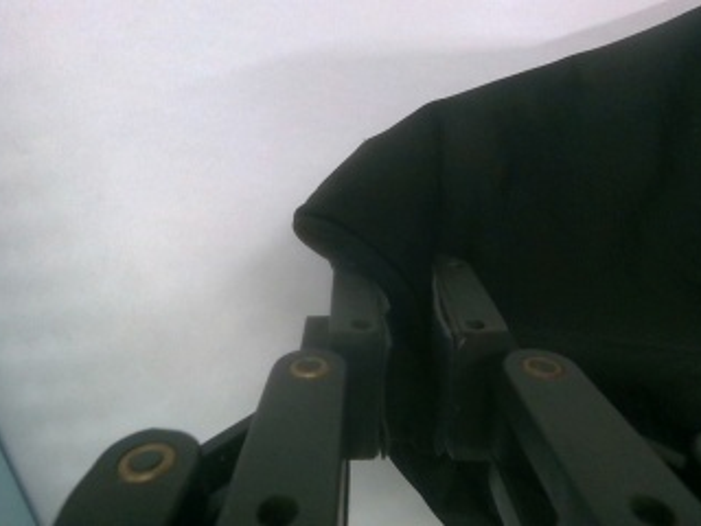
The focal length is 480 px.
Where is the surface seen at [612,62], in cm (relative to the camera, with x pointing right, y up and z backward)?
(8.7, 6.7, -15.7)

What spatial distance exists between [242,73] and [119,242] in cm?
6.8

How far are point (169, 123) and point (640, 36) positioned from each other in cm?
16.0

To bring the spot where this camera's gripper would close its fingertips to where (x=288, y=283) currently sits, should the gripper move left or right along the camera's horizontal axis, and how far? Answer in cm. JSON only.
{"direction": "left", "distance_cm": 3.1}

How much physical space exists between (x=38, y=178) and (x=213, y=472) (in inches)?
5.15

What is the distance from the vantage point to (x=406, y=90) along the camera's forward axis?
0.158 metres

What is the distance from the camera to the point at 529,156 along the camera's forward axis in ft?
0.522

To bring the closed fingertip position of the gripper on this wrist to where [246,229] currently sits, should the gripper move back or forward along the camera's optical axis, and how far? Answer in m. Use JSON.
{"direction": "forward", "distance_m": 0.045}

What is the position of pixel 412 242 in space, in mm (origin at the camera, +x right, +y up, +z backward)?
(15, 5, -117)

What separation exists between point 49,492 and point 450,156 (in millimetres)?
175

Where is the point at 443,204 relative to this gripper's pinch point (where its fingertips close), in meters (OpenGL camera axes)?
(0.017, 0.025, -0.028)

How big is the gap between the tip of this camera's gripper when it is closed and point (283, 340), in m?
0.065

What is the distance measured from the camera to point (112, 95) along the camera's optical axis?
5.85 inches

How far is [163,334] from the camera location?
0.160 meters

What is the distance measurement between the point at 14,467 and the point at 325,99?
0.527ft

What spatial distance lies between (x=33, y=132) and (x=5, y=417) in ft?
0.309

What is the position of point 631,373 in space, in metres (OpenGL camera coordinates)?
(0.097, -0.038, -0.162)

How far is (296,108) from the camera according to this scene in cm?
15.5

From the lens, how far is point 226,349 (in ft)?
0.536

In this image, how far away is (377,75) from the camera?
15.6 cm

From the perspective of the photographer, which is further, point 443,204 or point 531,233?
point 531,233

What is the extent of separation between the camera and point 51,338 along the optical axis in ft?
0.514

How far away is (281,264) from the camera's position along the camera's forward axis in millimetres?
162
